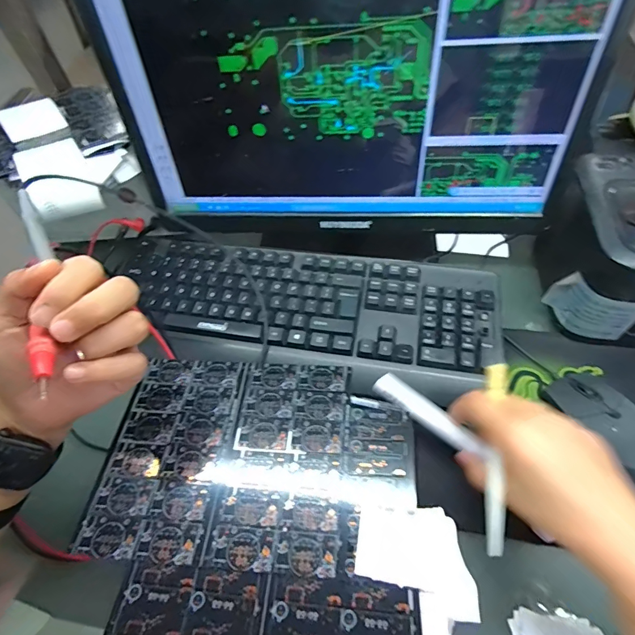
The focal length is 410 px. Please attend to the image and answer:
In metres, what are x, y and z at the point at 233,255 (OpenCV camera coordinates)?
(-0.100, -0.074, 0.481)

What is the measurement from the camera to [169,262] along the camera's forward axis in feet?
1.587

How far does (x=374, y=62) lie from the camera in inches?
13.50

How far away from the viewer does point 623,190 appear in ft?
1.260

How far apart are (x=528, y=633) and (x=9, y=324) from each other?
0.397m

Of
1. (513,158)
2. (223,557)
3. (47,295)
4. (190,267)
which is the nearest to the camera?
(47,295)

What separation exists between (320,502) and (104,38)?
0.409 m

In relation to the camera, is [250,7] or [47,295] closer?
[47,295]

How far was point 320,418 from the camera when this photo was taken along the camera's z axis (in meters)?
0.292

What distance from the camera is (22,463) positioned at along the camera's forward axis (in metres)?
0.264

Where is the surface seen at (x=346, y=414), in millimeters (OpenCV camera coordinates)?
(21, 70, 294)

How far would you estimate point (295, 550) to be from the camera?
23.9cm

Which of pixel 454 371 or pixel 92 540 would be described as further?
pixel 454 371

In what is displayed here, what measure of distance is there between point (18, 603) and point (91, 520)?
0.530 feet

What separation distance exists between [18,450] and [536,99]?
47.7cm

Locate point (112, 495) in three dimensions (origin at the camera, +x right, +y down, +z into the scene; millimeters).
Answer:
(-134, 116, 264)

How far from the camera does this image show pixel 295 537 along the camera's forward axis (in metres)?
0.243

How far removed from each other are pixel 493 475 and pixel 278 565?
160mm

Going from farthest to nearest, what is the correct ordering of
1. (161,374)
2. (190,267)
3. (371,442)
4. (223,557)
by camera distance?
(190,267)
(161,374)
(371,442)
(223,557)

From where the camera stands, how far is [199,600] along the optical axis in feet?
0.742

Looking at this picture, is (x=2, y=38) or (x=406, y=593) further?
(x=2, y=38)

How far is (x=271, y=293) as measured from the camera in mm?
450

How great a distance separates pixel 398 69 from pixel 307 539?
36.7 cm
